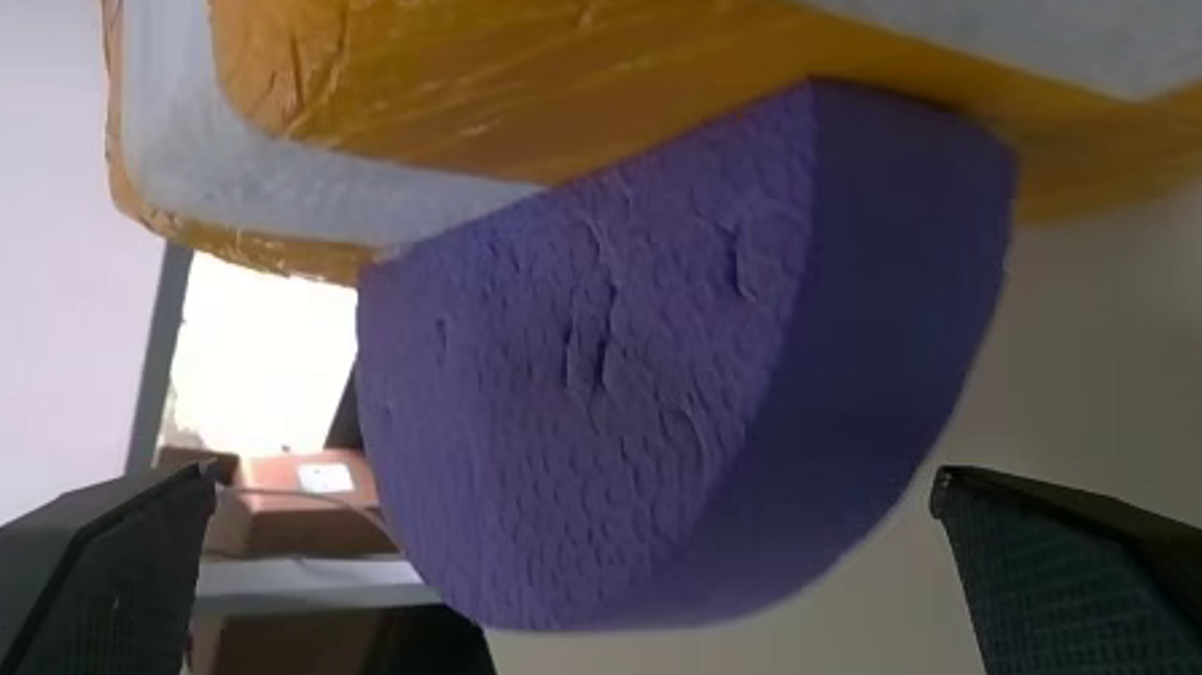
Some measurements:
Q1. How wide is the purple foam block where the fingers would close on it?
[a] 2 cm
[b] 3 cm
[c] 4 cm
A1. c

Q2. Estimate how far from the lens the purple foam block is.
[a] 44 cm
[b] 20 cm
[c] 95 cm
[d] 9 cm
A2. d

